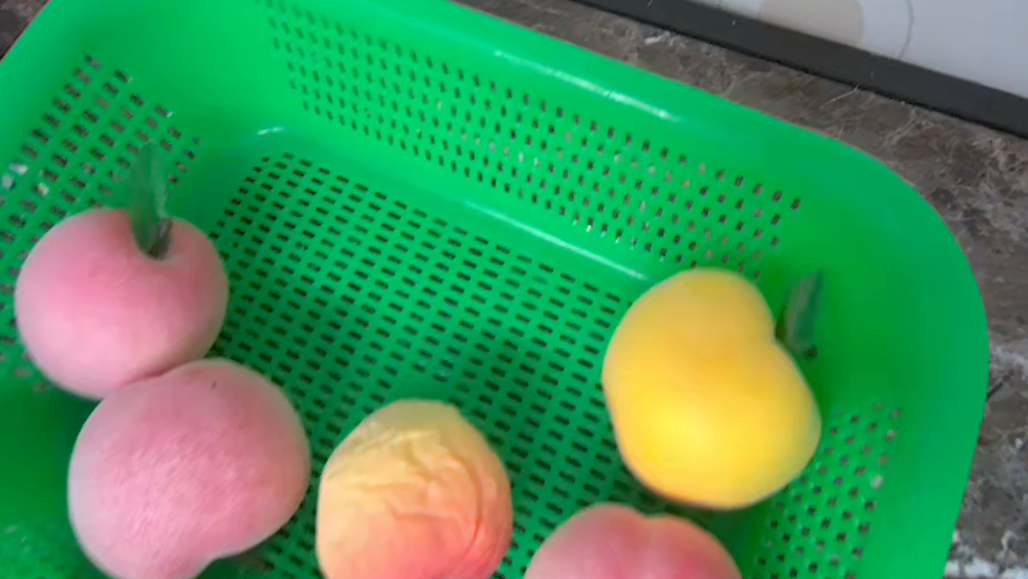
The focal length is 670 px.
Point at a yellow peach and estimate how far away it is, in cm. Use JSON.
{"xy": [705, 393], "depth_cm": 22.9}
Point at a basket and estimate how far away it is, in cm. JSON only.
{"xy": [934, 351], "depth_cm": 20.7}
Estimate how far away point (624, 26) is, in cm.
36.6
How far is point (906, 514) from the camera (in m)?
0.192
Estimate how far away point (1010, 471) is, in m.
0.283
